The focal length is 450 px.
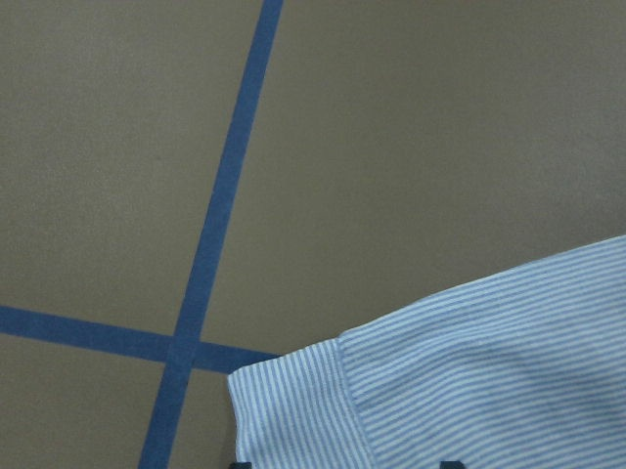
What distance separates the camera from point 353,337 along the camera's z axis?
0.569 ft

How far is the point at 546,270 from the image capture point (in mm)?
185

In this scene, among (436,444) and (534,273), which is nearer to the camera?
(436,444)

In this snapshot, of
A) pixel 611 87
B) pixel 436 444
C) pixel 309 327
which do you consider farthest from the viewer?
pixel 611 87

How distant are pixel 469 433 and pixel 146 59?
0.693ft

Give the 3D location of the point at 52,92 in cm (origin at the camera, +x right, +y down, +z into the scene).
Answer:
(-11.9, -6.6, 20.7)

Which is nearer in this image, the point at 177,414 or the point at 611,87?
the point at 177,414

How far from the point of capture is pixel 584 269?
0.603ft

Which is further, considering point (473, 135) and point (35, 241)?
point (473, 135)

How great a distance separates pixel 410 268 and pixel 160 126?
126 mm

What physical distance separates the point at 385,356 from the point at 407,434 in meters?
0.028

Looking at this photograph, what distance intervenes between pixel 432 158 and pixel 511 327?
0.079m

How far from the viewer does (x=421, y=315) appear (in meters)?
0.178

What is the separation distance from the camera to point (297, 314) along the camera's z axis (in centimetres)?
17.7

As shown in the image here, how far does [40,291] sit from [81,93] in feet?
0.304

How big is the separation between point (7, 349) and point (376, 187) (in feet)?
0.516

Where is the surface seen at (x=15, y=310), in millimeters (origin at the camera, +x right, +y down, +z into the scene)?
(-114, 28, 173)

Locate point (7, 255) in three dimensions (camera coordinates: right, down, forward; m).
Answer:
(-0.122, 0.007, 0.181)

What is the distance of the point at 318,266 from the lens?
184mm

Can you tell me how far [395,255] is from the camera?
0.187 metres

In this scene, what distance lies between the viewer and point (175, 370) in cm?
16.8

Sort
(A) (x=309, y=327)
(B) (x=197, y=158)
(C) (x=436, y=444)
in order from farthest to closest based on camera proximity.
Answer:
(B) (x=197, y=158) > (A) (x=309, y=327) > (C) (x=436, y=444)

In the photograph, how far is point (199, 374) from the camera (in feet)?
0.551
